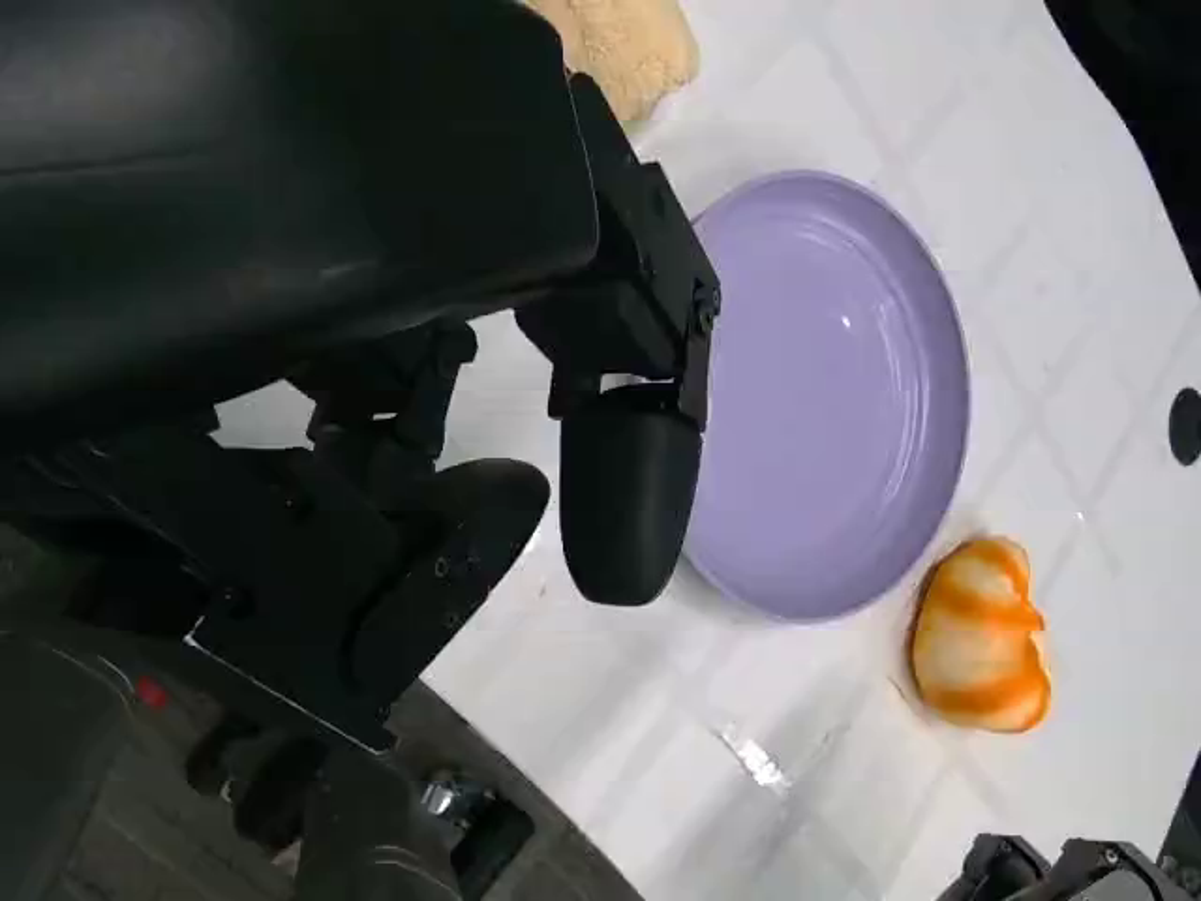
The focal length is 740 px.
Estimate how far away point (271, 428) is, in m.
0.239
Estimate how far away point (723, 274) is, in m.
0.318
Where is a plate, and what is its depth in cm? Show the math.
Pixel: (845, 415)
Edge pixels: (821, 617), (837, 176)
Apparent size = √((837 − 821)² + (617 − 176)²) = 441 px
Real size ≈ 19.7 cm
Depth = focal length × real size ÷ apparent size = 740 × 19.7 ÷ 441 = 33.1 cm
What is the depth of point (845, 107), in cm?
36.2
